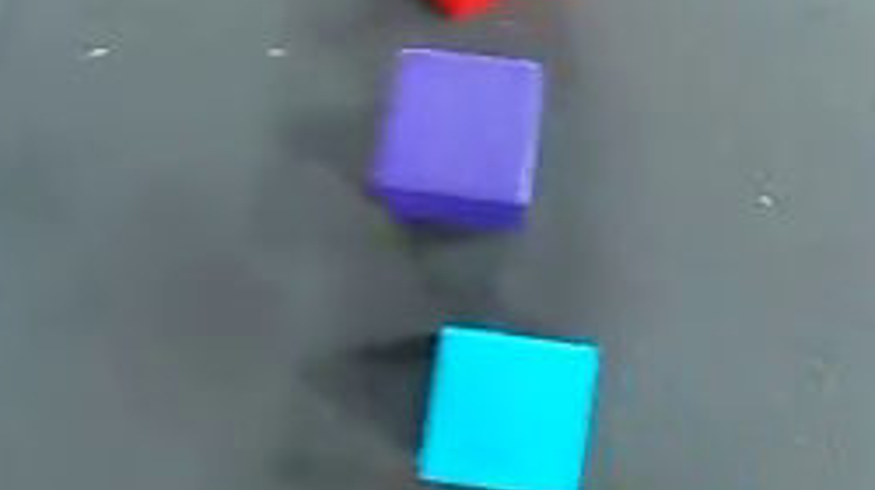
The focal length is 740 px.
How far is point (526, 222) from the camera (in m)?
0.171
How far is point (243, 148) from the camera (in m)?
0.174
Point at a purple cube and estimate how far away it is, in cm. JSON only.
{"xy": [460, 138], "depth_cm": 14.2}
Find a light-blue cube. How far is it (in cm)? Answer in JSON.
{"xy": [516, 400], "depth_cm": 13.7}
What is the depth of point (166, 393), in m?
0.169
